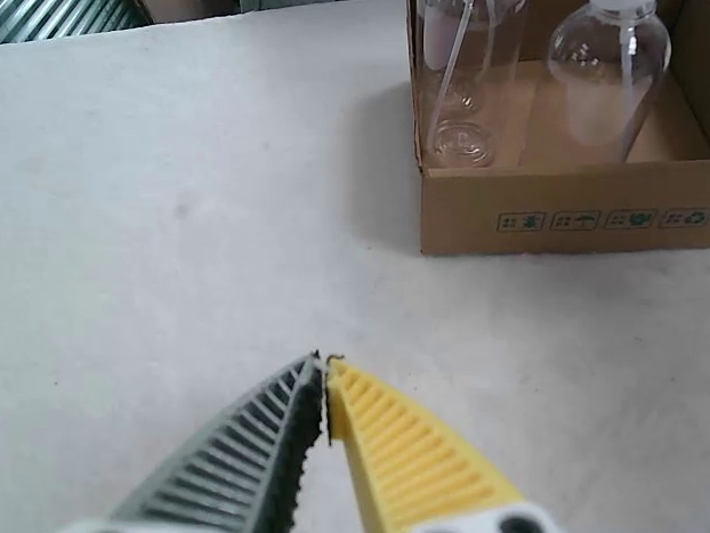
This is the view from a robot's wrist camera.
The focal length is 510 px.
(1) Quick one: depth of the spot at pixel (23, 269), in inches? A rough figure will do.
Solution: 11 in
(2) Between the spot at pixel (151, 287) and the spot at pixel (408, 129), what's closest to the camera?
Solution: The spot at pixel (151, 287)
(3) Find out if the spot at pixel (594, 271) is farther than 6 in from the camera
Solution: Yes
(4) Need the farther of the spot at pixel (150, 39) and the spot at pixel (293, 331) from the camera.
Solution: The spot at pixel (150, 39)
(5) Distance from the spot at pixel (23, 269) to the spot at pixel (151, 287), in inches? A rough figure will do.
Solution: 3 in
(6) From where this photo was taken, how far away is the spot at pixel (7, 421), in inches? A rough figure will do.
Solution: 9 in
